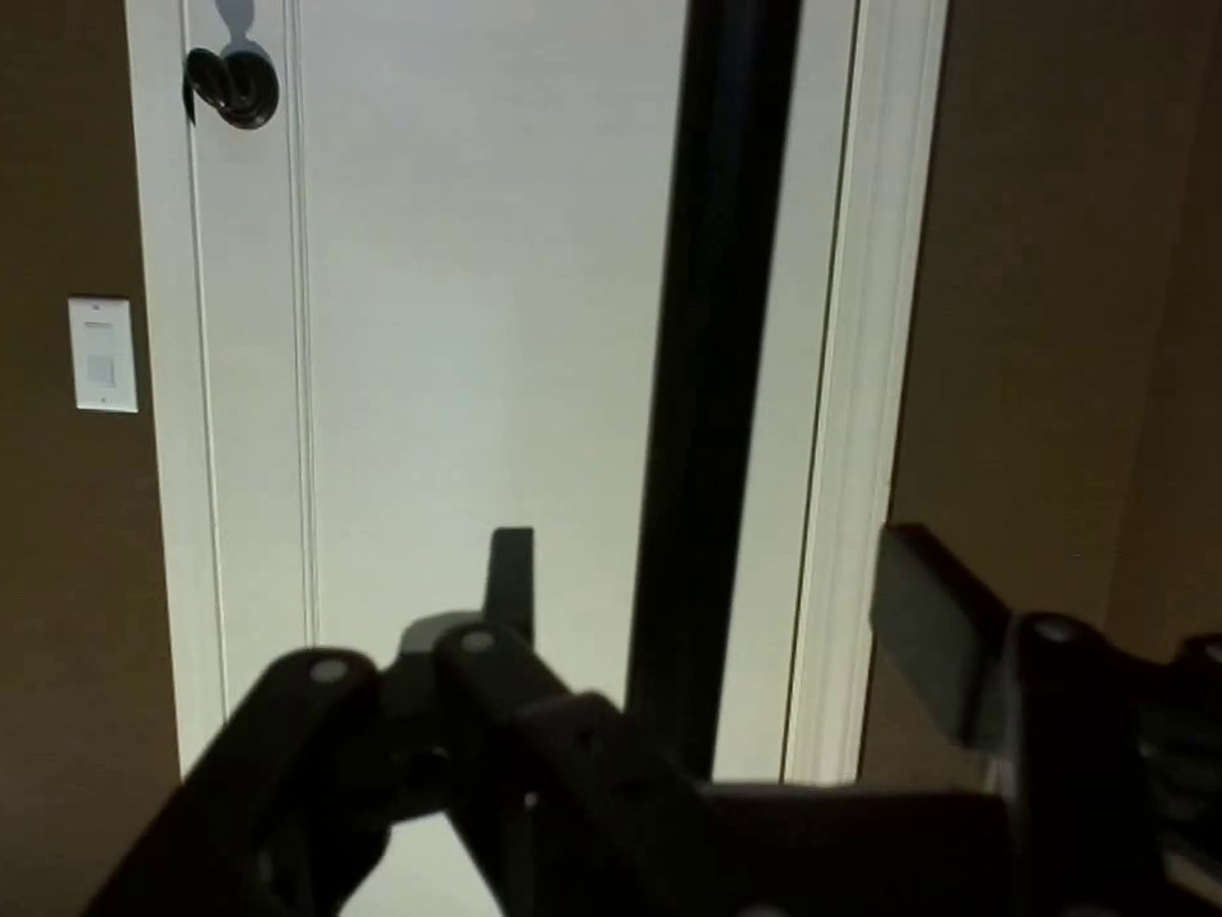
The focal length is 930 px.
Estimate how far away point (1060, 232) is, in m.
0.711
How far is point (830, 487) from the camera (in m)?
0.776
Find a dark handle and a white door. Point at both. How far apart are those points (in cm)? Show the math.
Dark handle: at (231, 87), depth ≈ 84.5 cm
White door: at (483, 320), depth ≈ 84.9 cm
Difference in the image plane ≈ 31.0 cm
Depth difference = 84.9 - 84.5 = 0.4 cm
Straight-line distance = √(difference in the image plane² + depth difference²) = √(31.0² + 0.4²) = 31.0 cm
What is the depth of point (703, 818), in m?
0.081
